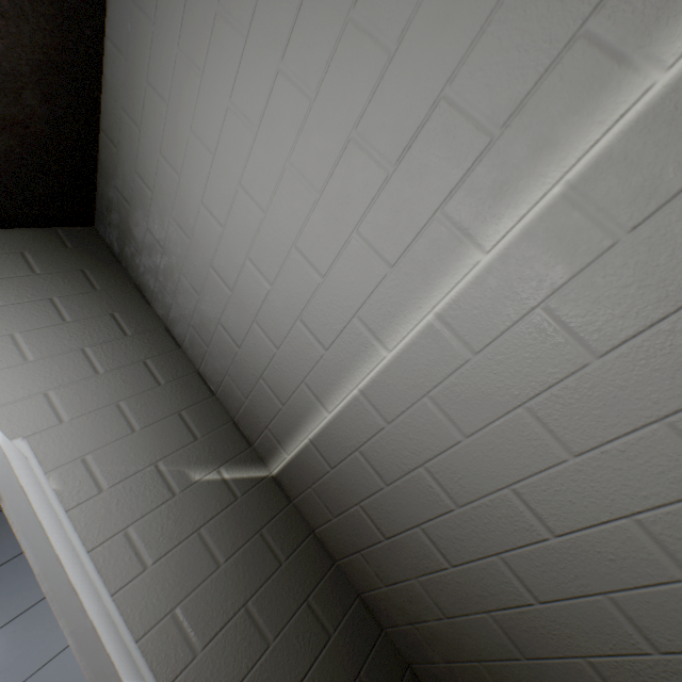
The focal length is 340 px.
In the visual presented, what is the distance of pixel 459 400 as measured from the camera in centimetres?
97

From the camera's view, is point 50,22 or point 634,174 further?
point 50,22

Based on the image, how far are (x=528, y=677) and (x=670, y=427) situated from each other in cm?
100

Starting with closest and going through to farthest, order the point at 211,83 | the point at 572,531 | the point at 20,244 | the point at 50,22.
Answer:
the point at 572,531 < the point at 211,83 < the point at 50,22 < the point at 20,244

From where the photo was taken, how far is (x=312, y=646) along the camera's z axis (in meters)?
1.34

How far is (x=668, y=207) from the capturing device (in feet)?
2.03

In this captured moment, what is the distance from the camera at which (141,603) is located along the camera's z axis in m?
1.17

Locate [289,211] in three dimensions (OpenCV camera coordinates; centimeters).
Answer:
(-17, -44, 115)

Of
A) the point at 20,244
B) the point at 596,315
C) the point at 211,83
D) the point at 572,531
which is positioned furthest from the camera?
the point at 20,244

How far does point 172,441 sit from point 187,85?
145 centimetres

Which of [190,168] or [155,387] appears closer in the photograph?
[190,168]

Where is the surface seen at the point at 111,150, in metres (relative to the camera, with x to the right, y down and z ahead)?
(-1.16, -0.96, 1.73)

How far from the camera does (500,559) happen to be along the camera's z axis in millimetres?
1045

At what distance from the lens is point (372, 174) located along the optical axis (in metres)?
0.94

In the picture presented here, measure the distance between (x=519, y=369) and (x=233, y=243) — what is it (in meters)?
1.11

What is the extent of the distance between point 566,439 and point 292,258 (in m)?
0.97

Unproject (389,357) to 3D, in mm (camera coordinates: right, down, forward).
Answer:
(153, 52, 1075)

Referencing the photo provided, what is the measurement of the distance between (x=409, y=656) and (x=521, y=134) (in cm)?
193

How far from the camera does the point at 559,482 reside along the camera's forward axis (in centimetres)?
87

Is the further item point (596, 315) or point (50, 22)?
point (50, 22)

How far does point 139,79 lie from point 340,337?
4.58 feet

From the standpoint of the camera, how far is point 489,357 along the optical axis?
0.89m

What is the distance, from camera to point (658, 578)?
80cm
